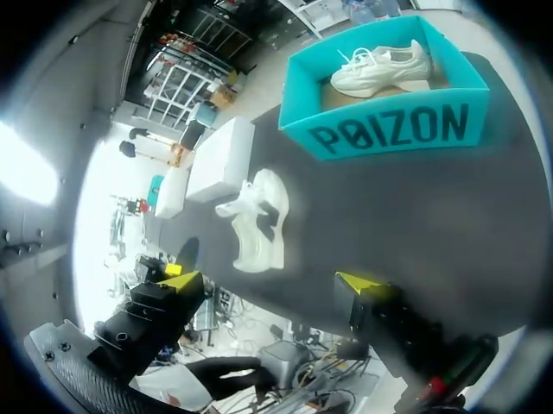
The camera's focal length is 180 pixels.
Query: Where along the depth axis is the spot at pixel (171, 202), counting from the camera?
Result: 113 cm
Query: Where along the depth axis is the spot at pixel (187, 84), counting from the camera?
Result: 305 cm
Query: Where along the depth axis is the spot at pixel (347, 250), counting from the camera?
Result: 35 cm
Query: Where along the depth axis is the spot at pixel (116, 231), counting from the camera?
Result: 122 cm
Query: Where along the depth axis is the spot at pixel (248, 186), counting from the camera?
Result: 49 cm
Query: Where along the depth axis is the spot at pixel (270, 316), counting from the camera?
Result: 137 cm
